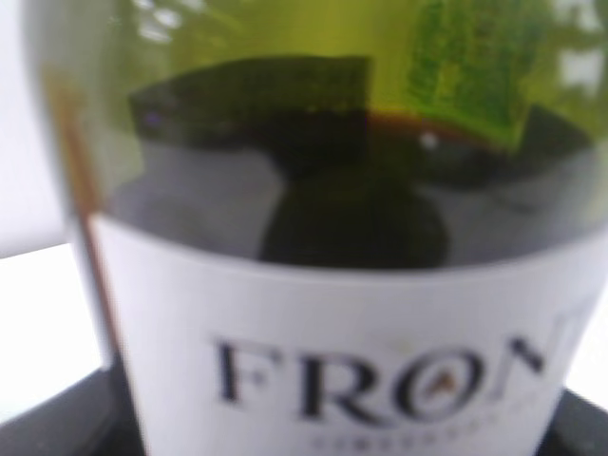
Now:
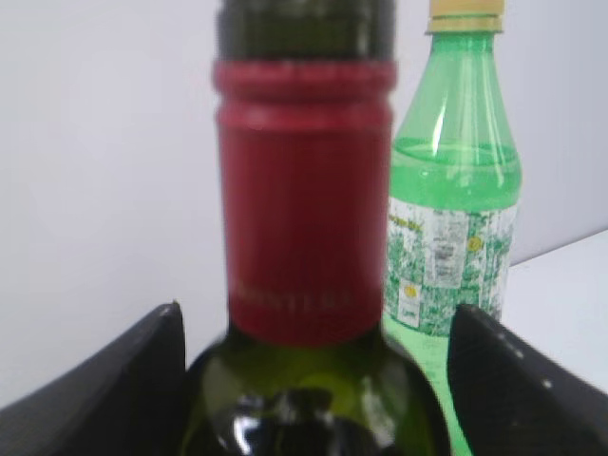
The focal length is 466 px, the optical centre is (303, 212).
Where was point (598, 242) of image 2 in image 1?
out of view
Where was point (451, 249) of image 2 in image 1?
out of view
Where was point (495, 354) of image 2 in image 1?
on the gripper
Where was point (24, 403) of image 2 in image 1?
on the gripper
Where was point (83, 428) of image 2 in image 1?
on the gripper
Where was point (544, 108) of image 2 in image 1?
out of view
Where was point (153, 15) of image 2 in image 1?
out of view
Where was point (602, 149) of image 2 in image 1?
out of view
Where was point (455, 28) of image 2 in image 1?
out of view
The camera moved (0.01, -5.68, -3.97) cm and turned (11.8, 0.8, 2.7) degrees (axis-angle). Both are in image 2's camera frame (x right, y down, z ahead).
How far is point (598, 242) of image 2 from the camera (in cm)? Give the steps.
Same point in image 1: out of view, so can't triangulate
Estimated depth: about 49.8 cm
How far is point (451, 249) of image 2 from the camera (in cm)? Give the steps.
Same point in image 1: out of view, so can't triangulate
Estimated depth: about 19.2 cm
